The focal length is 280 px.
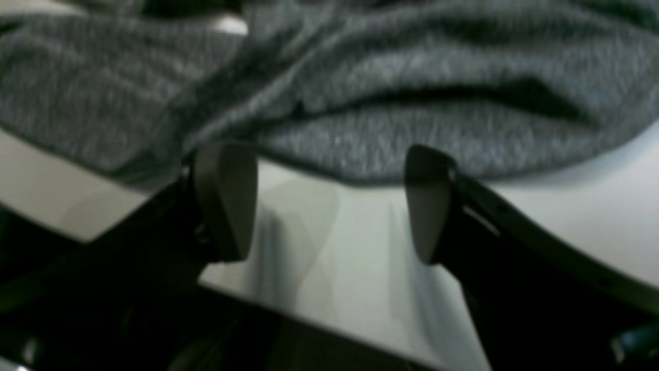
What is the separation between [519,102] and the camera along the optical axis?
0.462ft

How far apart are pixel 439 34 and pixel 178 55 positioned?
132 mm

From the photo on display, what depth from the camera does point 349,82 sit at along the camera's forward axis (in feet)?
0.453

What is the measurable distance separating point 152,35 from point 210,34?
0.030 m

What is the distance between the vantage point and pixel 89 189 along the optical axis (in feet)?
0.437

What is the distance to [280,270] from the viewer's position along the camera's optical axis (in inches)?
5.12

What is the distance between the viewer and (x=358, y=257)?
13.3 cm

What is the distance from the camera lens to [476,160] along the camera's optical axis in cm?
13.6

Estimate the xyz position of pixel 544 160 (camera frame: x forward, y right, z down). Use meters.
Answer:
(0.136, 0.104, -0.012)

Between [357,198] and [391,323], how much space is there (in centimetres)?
5.9

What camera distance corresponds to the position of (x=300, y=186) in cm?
13.7

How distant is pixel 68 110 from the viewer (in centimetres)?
13.6

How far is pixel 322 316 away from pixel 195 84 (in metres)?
0.125

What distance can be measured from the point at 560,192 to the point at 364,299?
10.9 cm

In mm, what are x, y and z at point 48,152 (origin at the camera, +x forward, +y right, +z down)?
(136, -138, -16)

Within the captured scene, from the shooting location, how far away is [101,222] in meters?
0.130

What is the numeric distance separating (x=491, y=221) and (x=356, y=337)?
9.1 cm

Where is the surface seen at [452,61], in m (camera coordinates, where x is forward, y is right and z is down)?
(0.139, 0.060, -0.062)
